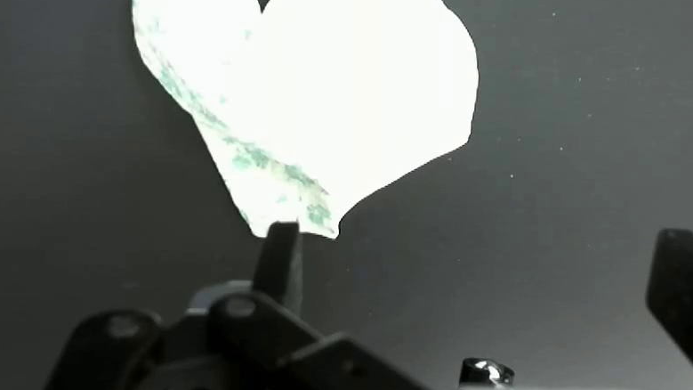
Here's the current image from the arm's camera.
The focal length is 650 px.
- At what distance from the camera does the surface at (461, 18) appear? Answer in a sentence.
- The distance between the lens and the surface at (461, 18) is 0.470 m.
- How far does the surface at (685, 374) sit from the surface at (68, 81)? Answer in a sentence.
- A straight line from the surface at (68, 81) to the surface at (685, 374) would be 0.615 m long.
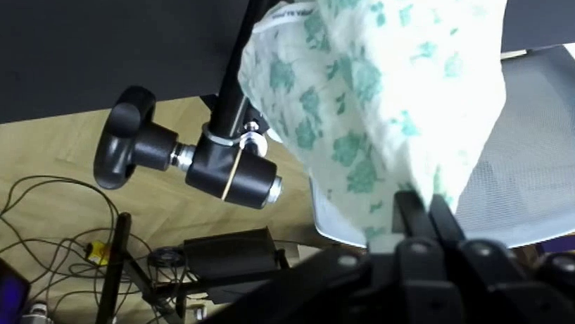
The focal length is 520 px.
- At what distance from the camera does the surface at (43, 26) appear? Answer in a sentence.
- The distance between the lens and the surface at (43, 26) is 0.535 m.
- How far does the surface at (279, 63) sit from the surface at (440, 164)? Answer in a sentence.
- A straight line from the surface at (440, 164) to the surface at (279, 63) would be 0.075 m long.
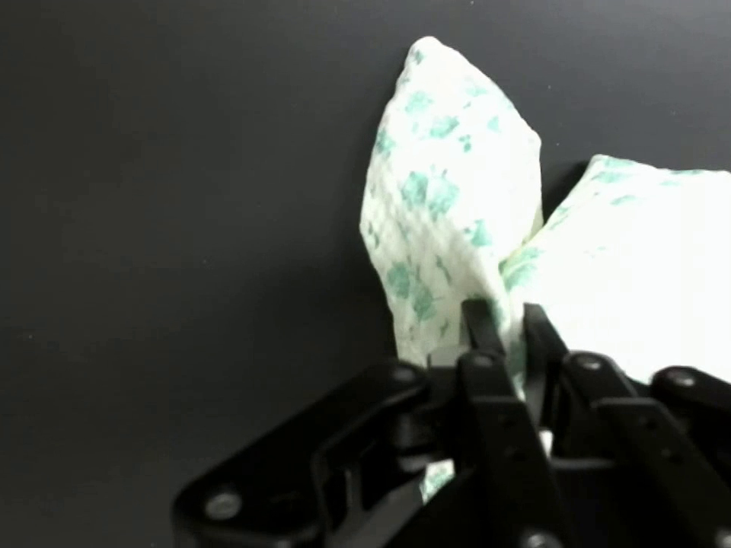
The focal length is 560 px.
- At what distance from the camera does the surface at (65, 366) appear? Answer in a sentence.
- The distance between the lens and the surface at (65, 366) is 0.290 m.
- How far does the surface at (74, 384) sit from the surface at (65, 366)? Answer in a sentence.
- A straight line from the surface at (65, 366) to the surface at (74, 384) would be 0.010 m long.
